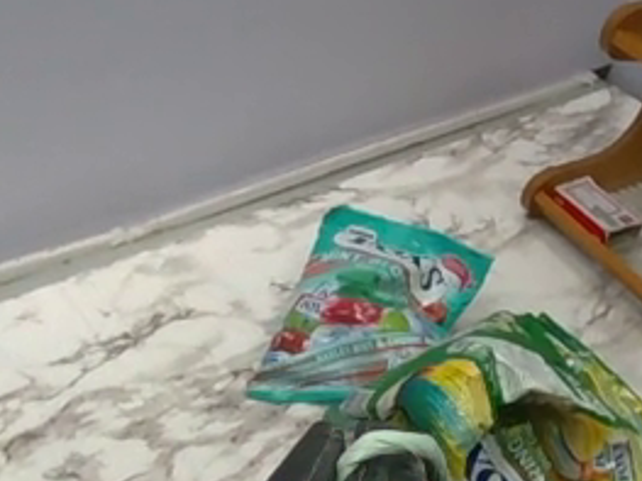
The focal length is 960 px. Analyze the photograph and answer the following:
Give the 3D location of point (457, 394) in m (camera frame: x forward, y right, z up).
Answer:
(0.475, 0.069, -0.078)

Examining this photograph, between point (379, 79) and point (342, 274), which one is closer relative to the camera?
point (342, 274)

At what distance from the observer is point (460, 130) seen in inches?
34.56

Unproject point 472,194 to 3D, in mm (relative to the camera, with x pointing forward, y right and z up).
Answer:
(798, 127, 38)

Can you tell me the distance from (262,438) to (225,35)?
0.30 metres

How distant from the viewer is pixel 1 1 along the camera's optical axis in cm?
60.0

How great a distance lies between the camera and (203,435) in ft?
1.91

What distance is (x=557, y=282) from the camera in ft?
2.35

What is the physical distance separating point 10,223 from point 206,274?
139mm

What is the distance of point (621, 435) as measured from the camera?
556 mm

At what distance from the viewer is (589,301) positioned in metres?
0.70

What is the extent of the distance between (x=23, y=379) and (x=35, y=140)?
0.535 ft

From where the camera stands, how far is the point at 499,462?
524mm

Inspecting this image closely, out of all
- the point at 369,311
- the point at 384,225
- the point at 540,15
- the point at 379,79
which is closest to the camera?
the point at 369,311

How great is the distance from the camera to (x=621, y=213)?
74.4 cm

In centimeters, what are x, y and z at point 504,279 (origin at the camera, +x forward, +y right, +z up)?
(71.6, 13.9, -3.0)

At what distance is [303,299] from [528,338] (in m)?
0.15

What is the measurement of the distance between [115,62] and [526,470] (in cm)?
38.2

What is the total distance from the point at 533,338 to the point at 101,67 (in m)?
0.34

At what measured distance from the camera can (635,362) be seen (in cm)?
65.4

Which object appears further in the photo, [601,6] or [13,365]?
[601,6]

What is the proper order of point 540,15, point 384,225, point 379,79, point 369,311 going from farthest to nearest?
point 540,15 > point 379,79 > point 384,225 > point 369,311
